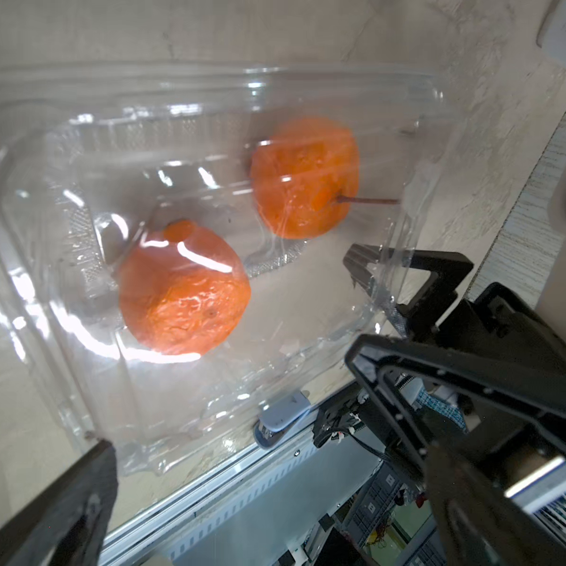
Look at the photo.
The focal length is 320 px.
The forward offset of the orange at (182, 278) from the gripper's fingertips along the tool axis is 0.07 m.
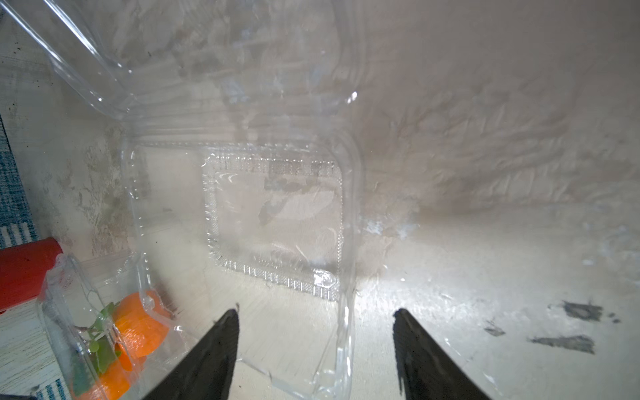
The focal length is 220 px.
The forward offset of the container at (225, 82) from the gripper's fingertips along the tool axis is 0.13 m.
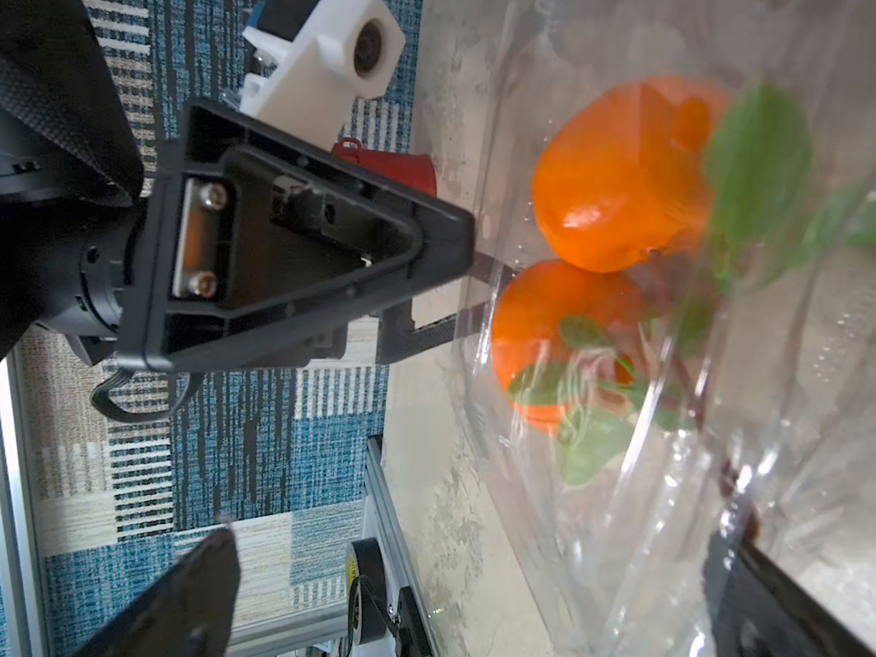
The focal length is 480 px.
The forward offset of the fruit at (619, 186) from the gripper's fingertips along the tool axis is 0.08 m.
